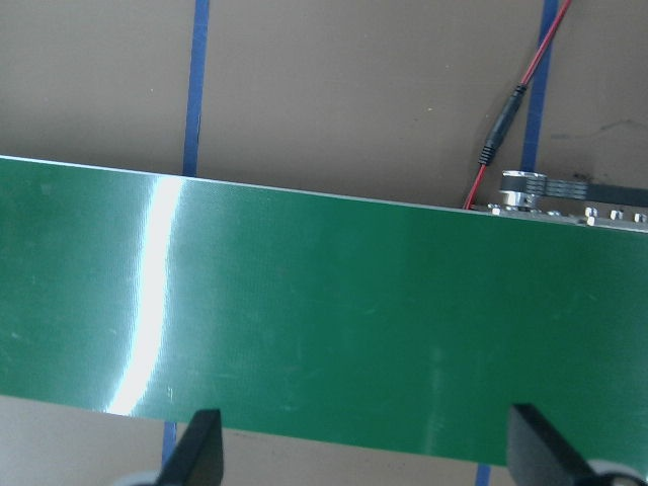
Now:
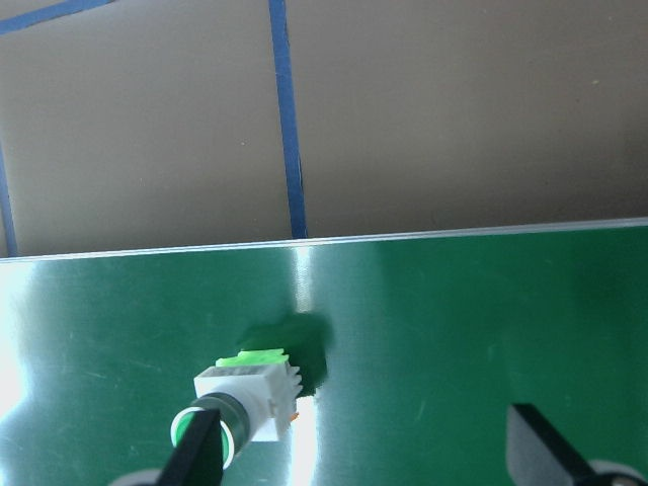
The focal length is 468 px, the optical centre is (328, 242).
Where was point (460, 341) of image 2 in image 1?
[300, 273]
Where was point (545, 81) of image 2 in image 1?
[397, 100]
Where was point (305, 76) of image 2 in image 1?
[217, 46]
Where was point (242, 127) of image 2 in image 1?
[153, 75]
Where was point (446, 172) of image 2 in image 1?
[316, 151]
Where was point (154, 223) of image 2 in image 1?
[51, 142]
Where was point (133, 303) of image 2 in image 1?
[26, 204]
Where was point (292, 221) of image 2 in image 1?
[184, 165]
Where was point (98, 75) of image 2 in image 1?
out of view
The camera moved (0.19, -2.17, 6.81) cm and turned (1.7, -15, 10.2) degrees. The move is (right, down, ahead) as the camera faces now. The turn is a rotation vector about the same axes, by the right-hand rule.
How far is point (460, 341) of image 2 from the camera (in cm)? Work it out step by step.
Match in image 1: (300, 273)
Lens distortion: small
Corrected for the turn = (300, 273) rotated by (-1.7, 15, -10.2) degrees = (431, 281)
Shift in y = 281 - 341 = -60 px
Pixels from centre = 281 - 242 = 39 px
Depth = (focal length · move down - pixels from centre · move ahead) / shift = (468 · (-2.17) - 39 · 6.81) / (-60) = (-1015.56 - 265.59) / (-60) = -1281.15 / (-60) = 21.4 cm
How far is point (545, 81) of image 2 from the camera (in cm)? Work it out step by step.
Match in image 1: (397, 100)
Lens distortion: small
Corrected for the turn = (397, 100) rotated by (-1.7, 15, -10.2) degrees = (501, 84)
Shift in x = 501 - 545 = -44 px
Pixels from centre = 501 - 328 = 173 px
Depth = (focal length · move right - pixels from centre · move ahead) / shift = (468 · 0.19 - 173 · 6.81) / (-44) = (88.92 - 1178.13) / (-44) = -1089.21 / (-44) = 24.8 cm
